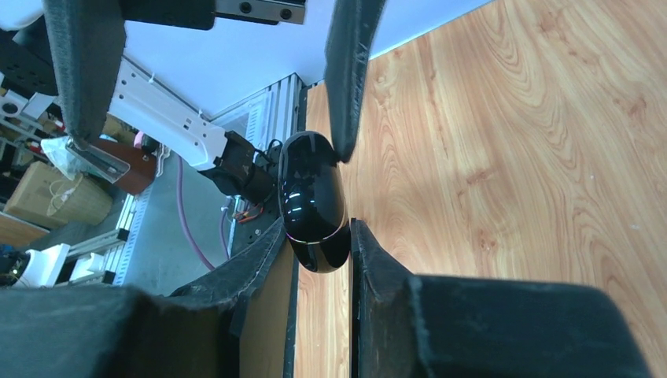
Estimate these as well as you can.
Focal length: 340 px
Q1. What depth does the camera see the charging case seen at (313,201) at? Answer in inches.
A1. Approx. 4.4 in.

Q2. Can you tell how far the surface at (21,243) is from the camera? Answer in inches.
A2. Approx. 127.8 in.

Q3. What is the Euclidean distance between the charging case seen at (313,201) and the surface at (644,242)? Answer in inches.
A3. Approx. 14.8 in.

Q4. Could you figure out which of the surface at (450,77) and the surface at (650,212) is farther away?
A4. The surface at (450,77).

Q5. in the picture how much farther away the surface at (644,242) is than the surface at (293,160)
Answer in inches.
A5. Approx. 7.8 in.

Q6. Along the viewing direction, how far away is the surface at (105,194)? Answer in inches.
A6. Approx. 121.4 in.

Q7. depth of the surface at (234,46)
Answer in inches.
A7. Approx. 28.7 in.

Q8. If you measured straight from the surface at (105,194) to the surface at (650,212) with a ruler, what would you get? Answer in inches.
A8. Approx. 143.4 in.

